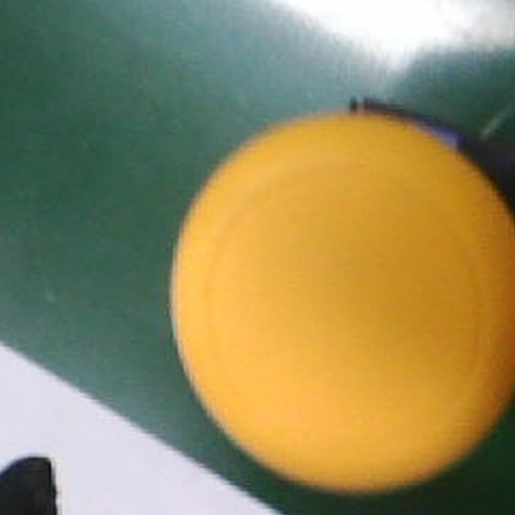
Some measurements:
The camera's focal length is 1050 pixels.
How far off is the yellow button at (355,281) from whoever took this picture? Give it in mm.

Roughly 110 millimeters

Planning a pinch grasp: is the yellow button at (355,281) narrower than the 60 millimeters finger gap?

Yes

